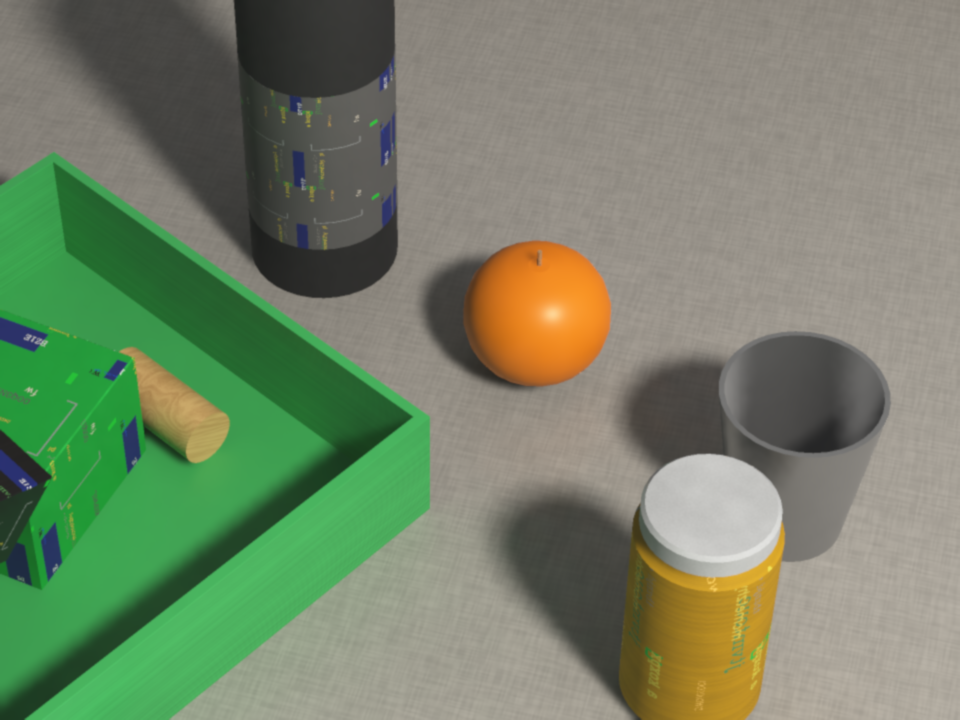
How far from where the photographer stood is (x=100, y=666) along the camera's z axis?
3.978 ft

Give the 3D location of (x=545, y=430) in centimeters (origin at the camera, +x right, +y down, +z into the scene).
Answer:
(3.7, 4.0, 142.1)

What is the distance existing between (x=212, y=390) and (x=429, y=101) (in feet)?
0.924

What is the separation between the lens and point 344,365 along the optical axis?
1.351 meters

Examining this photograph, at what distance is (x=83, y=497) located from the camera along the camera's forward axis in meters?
1.345

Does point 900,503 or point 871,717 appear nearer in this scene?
point 871,717

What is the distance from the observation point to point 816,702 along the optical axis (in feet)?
4.251

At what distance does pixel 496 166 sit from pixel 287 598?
37.3 cm

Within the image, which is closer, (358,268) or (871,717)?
(871,717)

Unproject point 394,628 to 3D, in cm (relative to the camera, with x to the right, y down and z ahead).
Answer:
(-4.5, 14.1, 132.4)

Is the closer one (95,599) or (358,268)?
(95,599)

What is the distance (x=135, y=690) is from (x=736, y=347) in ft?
1.394

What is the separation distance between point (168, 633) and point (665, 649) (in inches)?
9.56

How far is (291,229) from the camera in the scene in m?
1.454

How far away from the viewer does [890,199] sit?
1.556 meters

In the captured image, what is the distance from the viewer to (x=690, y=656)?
1.224m

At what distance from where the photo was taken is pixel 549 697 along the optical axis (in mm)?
1295

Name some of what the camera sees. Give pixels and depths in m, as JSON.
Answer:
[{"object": "jar", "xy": [700, 590], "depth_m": 1.187}]
